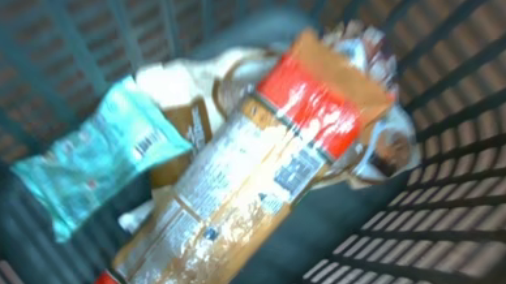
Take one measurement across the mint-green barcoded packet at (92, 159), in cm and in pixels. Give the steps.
Real size ≈ 12.1 cm
Edge pixels: (38, 200), (160, 111)
Apparent size = √((160 − 38)² + (200 − 111)²) = 151 px
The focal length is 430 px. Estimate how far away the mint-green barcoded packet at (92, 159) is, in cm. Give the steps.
Distance = focal length × real size / apparent size = 430 × 12.1 / 151 = 34.5 cm
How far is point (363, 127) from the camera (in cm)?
33.6
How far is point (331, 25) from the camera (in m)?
0.408
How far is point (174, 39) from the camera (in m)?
0.336
